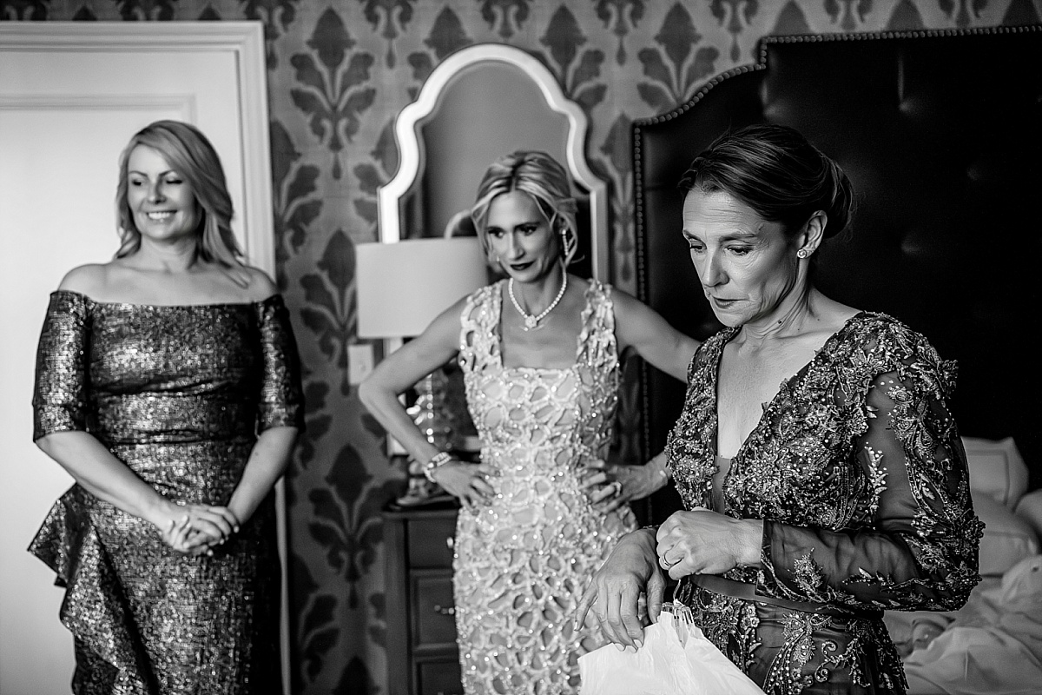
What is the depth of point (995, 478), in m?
3.078
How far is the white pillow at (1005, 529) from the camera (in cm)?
292.4
